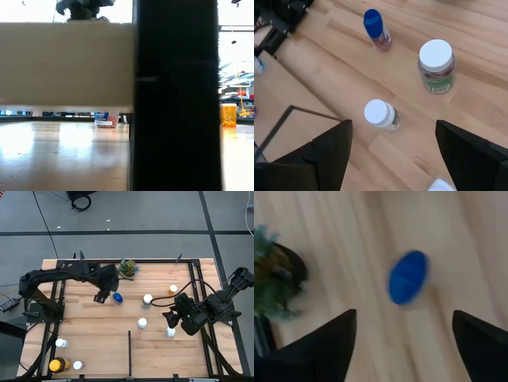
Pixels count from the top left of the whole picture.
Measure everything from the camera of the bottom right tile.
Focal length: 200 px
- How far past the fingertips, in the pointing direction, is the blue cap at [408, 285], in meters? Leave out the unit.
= 0.109
